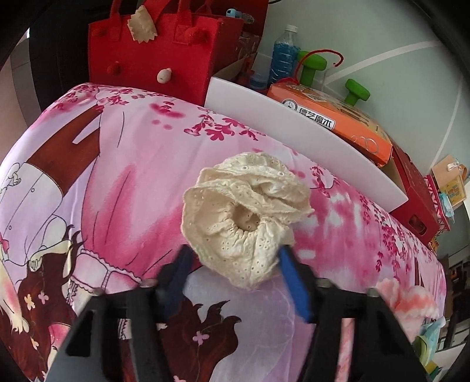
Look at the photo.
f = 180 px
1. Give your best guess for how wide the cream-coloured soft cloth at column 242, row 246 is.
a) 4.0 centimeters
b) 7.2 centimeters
b
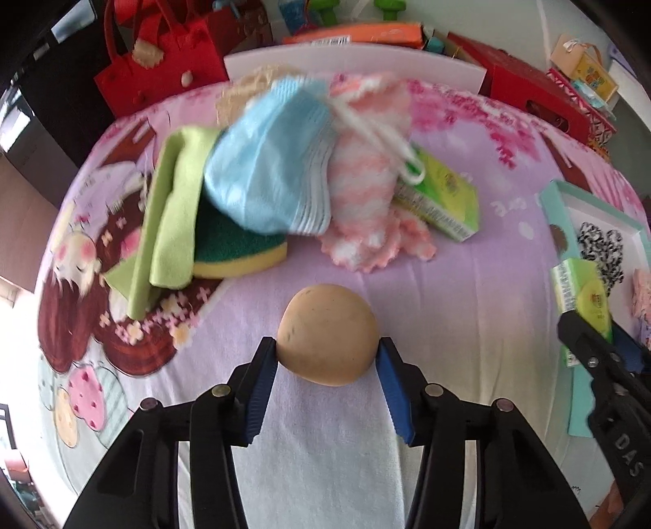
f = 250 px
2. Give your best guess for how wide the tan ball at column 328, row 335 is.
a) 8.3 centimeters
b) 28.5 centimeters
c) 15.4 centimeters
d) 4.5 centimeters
d
